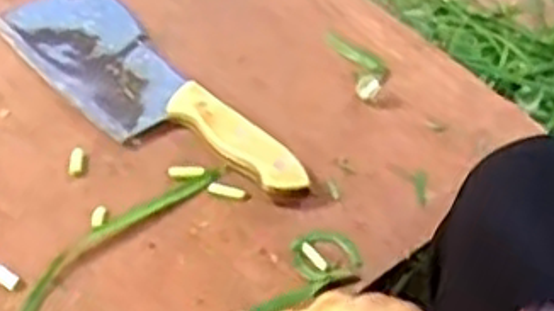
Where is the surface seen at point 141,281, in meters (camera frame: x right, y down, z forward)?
(-0.081, 0.076, 0.600)

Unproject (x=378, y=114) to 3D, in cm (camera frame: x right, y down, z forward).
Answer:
(7.1, -2.9, 68.6)

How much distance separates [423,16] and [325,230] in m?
0.641

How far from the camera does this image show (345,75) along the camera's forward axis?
706mm

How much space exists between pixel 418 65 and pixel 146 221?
9.24 inches

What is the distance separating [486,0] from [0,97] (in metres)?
0.756

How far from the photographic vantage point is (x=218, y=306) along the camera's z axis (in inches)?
23.35

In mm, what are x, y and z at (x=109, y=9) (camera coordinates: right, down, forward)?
(-128, -112, 750)

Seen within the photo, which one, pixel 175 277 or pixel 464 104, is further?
pixel 464 104

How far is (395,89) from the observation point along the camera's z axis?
2.300 ft

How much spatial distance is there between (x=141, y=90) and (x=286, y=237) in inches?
6.09

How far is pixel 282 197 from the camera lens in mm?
633

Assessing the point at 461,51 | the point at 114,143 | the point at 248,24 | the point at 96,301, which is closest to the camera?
the point at 96,301

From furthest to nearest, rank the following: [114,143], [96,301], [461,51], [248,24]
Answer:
[461,51]
[248,24]
[114,143]
[96,301]

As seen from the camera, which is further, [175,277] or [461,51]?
[461,51]

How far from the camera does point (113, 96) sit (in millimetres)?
684

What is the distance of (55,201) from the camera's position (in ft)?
2.107

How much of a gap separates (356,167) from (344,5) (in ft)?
0.533

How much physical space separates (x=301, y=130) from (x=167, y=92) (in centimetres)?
9.8

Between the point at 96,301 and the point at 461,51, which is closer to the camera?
the point at 96,301

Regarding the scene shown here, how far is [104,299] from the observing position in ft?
1.930

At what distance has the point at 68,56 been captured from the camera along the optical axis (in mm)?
712

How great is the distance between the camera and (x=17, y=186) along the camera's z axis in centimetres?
64.8
